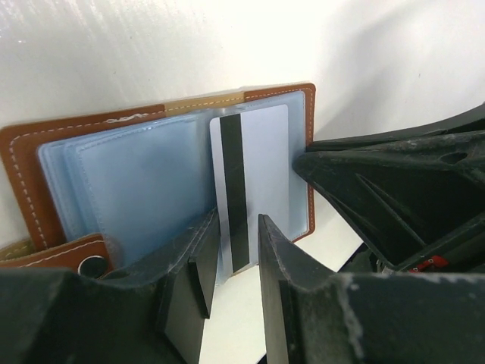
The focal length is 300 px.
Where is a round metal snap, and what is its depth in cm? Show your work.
Position in the image: (93, 267)
Opposite edges: (78, 266), (107, 266)
Size in pixels = 107 - 78 = 29 px
True size ≈ 1.1 cm
Depth = focal length * true size / size in pixels = 300 * 1.1 / 29 = 11.4 cm
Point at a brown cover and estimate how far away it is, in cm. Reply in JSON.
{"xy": [20, 139], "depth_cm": 9.5}
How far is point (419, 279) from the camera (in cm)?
3.3
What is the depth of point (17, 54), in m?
0.089
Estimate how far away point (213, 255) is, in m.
0.132
